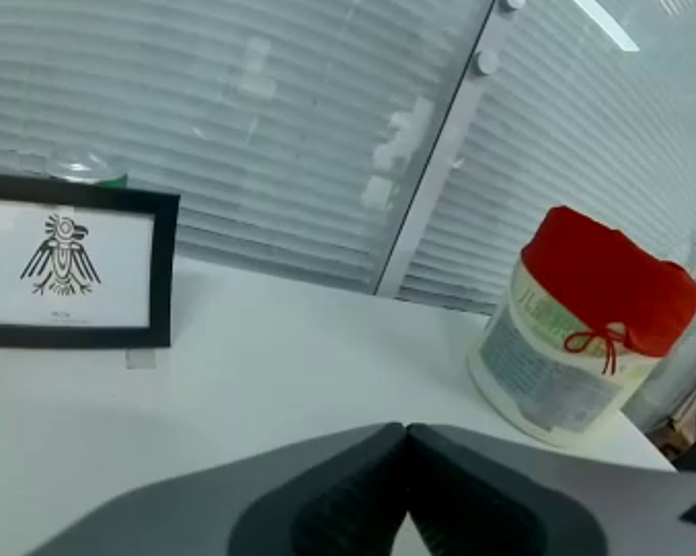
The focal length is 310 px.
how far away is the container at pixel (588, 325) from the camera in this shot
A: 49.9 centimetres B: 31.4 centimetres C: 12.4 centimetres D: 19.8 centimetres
D

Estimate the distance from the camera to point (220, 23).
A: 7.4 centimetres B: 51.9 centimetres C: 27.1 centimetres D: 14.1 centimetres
C

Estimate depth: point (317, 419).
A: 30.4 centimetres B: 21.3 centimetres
B

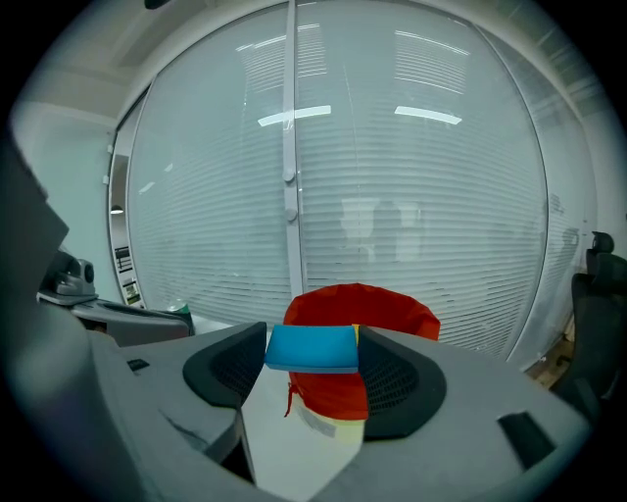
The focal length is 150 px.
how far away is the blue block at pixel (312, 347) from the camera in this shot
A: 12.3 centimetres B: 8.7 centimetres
B

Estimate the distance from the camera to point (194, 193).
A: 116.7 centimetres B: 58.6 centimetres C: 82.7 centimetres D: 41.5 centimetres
D

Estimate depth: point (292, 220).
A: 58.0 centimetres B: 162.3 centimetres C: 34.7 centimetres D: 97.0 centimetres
C

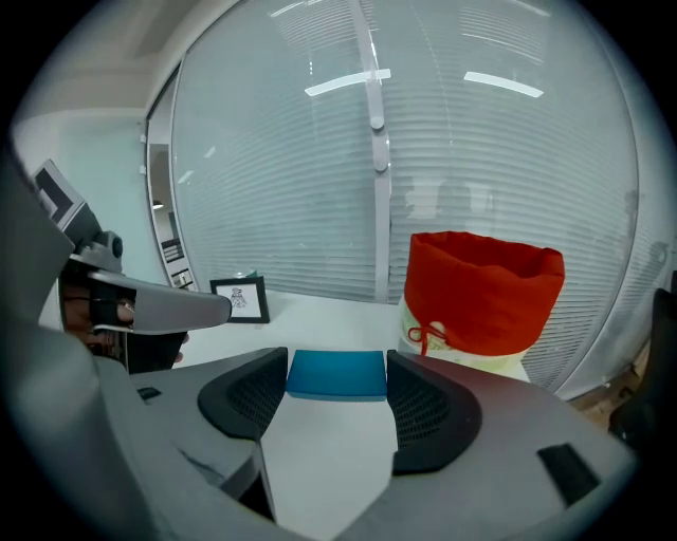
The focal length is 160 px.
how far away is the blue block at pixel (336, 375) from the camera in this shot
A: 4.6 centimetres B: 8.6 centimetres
B

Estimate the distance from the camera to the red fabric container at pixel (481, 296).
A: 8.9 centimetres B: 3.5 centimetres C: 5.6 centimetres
A

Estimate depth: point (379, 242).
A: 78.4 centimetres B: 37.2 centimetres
B

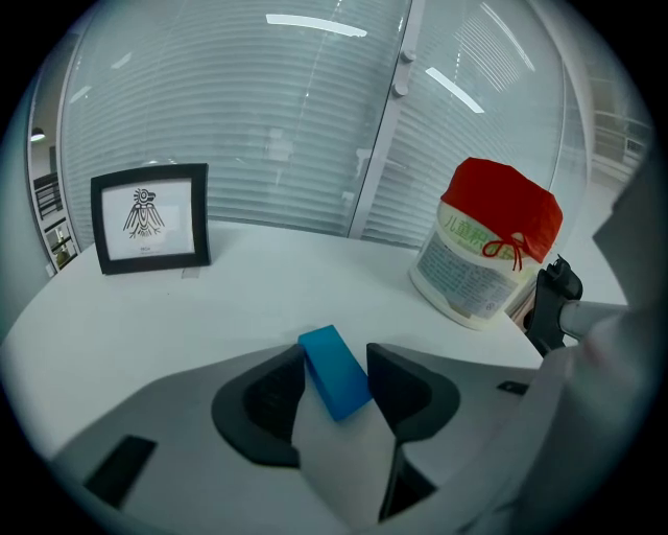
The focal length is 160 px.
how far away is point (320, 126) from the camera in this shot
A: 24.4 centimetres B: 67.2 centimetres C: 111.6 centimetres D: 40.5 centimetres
A

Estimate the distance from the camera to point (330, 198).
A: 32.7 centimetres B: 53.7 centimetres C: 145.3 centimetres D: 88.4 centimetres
A

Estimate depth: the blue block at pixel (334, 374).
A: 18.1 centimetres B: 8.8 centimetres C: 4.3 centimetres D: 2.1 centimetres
B

